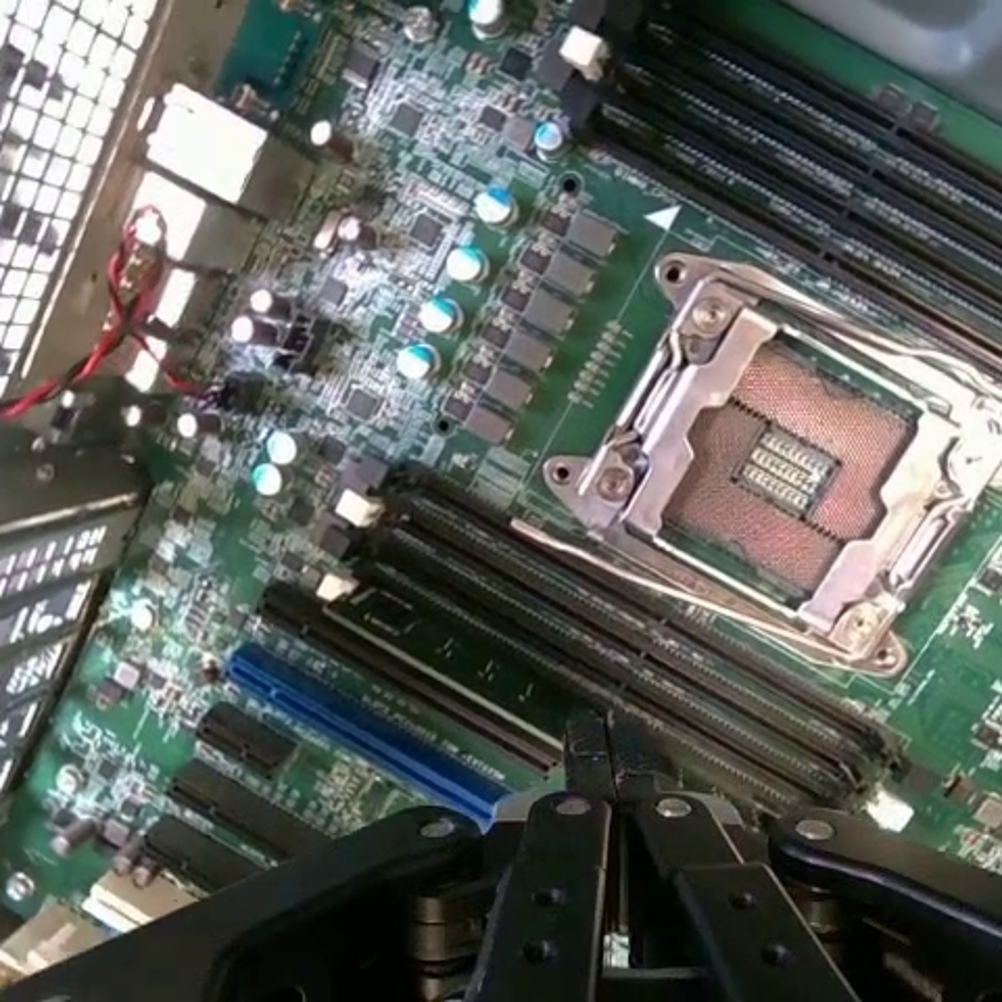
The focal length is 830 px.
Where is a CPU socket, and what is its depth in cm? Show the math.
Location: (788, 468)
Edge pixels: (724, 607), (859, 329)
Span in pixels = sqrt((859 - 724)^2 + (607 - 329)^2) = 309 px
Real span ≈ 7.4 cm
Depth = focal length * real span / span in pixels = 830 * 7.4 / 309 = 19.9 cm
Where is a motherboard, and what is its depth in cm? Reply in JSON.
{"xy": [677, 374], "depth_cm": 19.3}
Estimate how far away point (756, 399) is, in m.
0.197
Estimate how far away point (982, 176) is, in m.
0.182
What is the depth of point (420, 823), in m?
0.104
